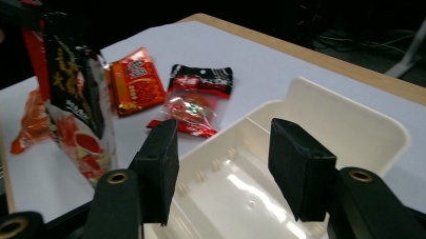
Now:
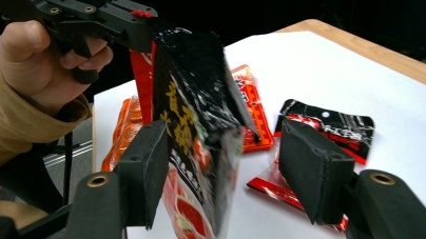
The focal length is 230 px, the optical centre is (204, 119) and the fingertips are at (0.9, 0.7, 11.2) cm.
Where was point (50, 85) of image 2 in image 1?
out of view
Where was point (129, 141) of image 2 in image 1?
[39, 118]
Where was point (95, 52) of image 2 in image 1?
out of view
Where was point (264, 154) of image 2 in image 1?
[160, 106]
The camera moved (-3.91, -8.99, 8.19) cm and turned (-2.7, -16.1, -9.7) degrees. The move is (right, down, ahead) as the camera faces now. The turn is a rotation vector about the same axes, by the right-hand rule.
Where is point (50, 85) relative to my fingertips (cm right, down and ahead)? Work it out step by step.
Same point in image 1: out of view, so can't triangulate
Depth: about 24.6 cm
Right of the camera: about -16.7 cm
Down from the camera: about -3.7 cm
Offset = (right, down, depth) - fingertips = (-16.7, -3.7, 24.6) - (0.9, 0.7, 11.2) = (-17.6, -4.4, 13.4) cm
Between the fingers? no
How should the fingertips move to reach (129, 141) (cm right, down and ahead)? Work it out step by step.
Same point in image 1: (39, 118)
Lens distortion: small
Corrected for the turn = (39, 118) rotated by (2.7, 16.1, 9.7) degrees = (125, 89)
Disparity in y = 89 - 141 = -52 px
Pixels from centre = 89 - 119 = -30 px
Depth = (focal length * move down - pixels from centre * move ahead) / disparity = (230 * (-8.99) - (-30) * 8.19) / (-52) = (-2067.7 - (-245.7)) / (-52) = -1822 / (-52) = 35.0 cm
Right of the camera = (x - centre x) * depth / focal length = (129 - 204) * 35.0 / 230 = -11.4 cm
Down from the camera = (y - centre y) * depth / focal length = (141 - 119) * 35.0 / 230 = 3.3 cm
Offset = (right, down, depth) - fingertips = (-11.4, 3.3, 35.0) - (0.9, 0.7, 11.2) = (-12.3, 2.6, 23.8) cm
Between the fingers? no
